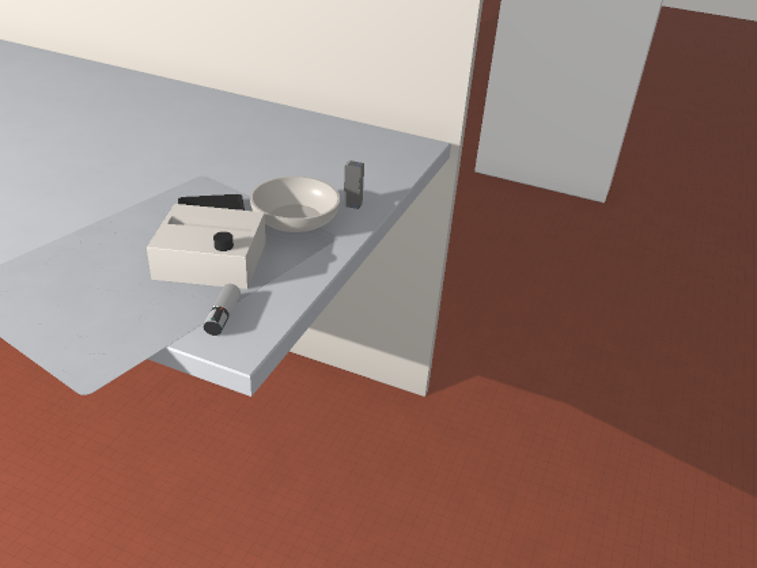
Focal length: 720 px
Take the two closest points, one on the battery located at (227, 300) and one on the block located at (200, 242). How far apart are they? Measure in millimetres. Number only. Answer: 19
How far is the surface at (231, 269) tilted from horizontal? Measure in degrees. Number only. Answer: 90
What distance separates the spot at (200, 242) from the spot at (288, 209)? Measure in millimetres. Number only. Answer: 181
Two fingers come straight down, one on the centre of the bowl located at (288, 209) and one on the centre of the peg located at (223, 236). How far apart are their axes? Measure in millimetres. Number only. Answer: 157
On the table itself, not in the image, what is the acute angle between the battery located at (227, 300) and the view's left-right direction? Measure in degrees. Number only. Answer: 82
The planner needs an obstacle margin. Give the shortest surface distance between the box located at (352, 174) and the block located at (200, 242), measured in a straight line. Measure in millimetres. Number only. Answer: 144
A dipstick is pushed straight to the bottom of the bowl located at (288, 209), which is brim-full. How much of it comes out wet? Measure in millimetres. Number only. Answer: 32
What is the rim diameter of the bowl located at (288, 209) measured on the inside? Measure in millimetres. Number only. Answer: 112
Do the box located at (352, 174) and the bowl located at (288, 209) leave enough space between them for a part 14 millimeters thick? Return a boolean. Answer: True
